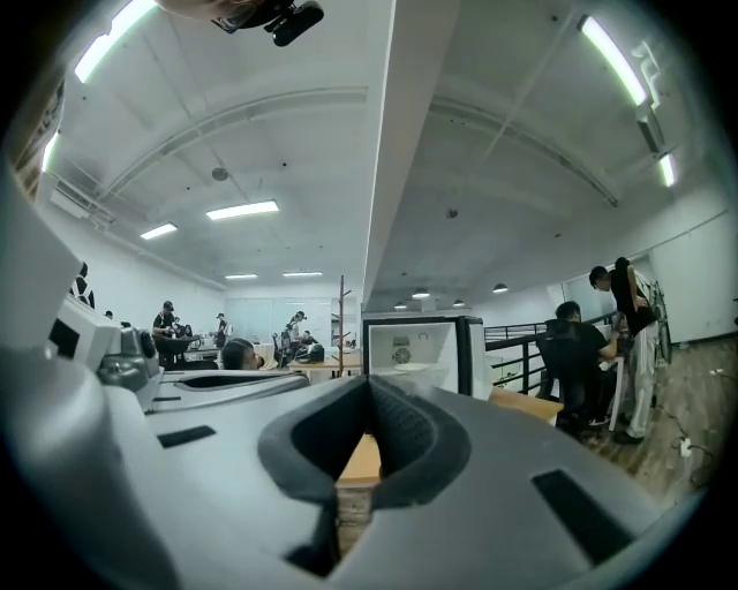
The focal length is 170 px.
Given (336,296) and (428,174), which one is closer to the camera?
(428,174)

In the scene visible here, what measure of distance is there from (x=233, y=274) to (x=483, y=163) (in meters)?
6.91

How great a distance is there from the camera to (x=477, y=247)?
4.21m

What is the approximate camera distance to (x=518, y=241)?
3.76 m

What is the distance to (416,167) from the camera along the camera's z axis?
2189 mm

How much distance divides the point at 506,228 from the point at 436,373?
4.39 metres

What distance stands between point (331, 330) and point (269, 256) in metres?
3.06

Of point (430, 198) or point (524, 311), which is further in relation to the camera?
point (524, 311)

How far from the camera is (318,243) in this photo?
177.61 inches

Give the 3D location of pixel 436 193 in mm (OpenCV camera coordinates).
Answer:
(1142, -1703, 2634)

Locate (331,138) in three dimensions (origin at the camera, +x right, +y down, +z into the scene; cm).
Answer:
(-49.4, -200.9, 181.1)

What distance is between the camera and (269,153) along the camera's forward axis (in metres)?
1.86

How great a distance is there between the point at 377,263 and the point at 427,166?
1.63 meters

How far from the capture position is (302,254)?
198.79 inches

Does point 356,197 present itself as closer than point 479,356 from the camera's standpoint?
No

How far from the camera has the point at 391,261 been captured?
4945mm

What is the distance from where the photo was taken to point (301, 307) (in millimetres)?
5450
